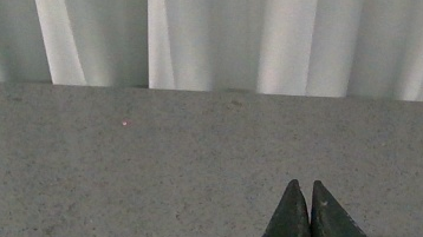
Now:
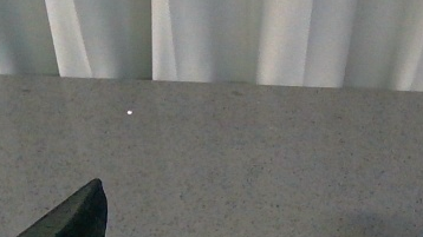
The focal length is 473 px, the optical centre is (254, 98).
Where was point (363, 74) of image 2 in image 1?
[367, 83]
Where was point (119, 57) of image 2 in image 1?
[114, 64]
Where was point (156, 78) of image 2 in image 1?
[152, 86]
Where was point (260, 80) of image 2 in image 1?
[261, 89]
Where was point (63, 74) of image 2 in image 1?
[55, 82]
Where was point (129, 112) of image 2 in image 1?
[124, 123]
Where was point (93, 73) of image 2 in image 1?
[87, 81]
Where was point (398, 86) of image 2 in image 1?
[404, 96]
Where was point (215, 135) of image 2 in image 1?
[214, 148]
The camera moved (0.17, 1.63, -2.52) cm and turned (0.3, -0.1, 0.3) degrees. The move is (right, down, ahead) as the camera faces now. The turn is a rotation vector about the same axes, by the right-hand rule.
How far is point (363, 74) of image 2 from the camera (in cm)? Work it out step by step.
Same point in image 1: (367, 83)
Lens distortion: small
Corrected for the turn = (367, 83) rotated by (-0.3, 0.1, -0.3) degrees = (368, 85)
Parallax in y = 85 − 74 = 11 px
Pixels from centre = 85 − 98 = -13 px
Depth = (focal length × move down − pixels from centre × move ahead) / parallax = (473 × 1.63 − (-13) × (-2.52)) / 11 = (770.99 − 32.76) / 11 = 738.23 / 11 = 67.1 cm
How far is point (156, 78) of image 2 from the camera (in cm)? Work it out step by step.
Same point in image 1: (152, 86)
Lens distortion: small
Corrected for the turn = (152, 86) rotated by (-0.3, 0.1, -0.3) degrees = (153, 89)
Parallax in y = 89 − 78 = 11 px
Pixels from centre = 89 − 98 = -9 px
Depth = (focal length × move down − pixels from centre × move ahead) / parallax = (473 × 1.63 − (-9) × (-2.52)) / 11 = (770.99 − 22.68) / 11 = 748.31 / 11 = 68.0 cm
